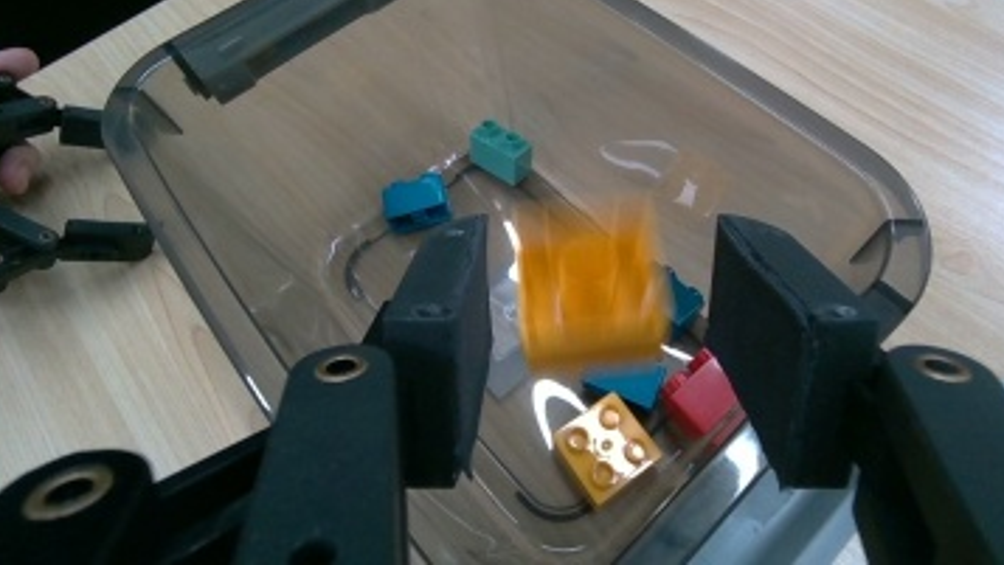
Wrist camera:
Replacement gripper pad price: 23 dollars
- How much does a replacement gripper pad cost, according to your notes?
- A replacement gripper pad costs 23 dollars.
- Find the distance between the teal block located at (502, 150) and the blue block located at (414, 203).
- 5.2 cm
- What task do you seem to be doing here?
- I seem to be picking up or dropping toy blocks at a clear plastic bin.
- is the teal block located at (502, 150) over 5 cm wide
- No
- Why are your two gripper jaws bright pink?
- They aren't pink; they're black.
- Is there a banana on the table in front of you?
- No, there is no banana in view.
